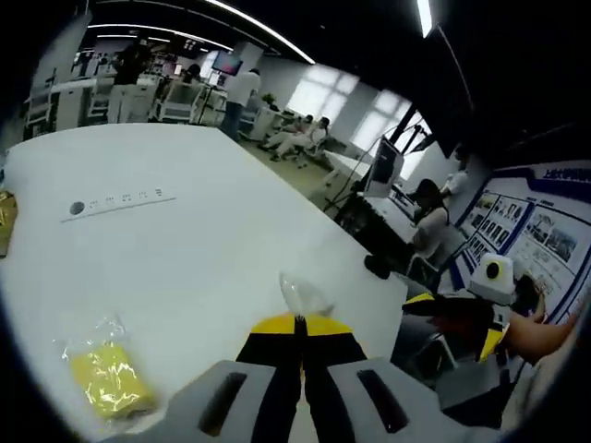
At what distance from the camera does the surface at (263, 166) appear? 0.78 meters
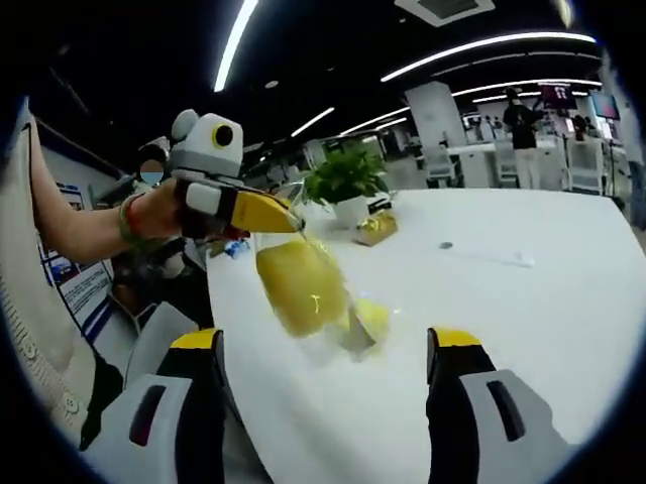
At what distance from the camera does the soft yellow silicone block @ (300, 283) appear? 0.13 meters
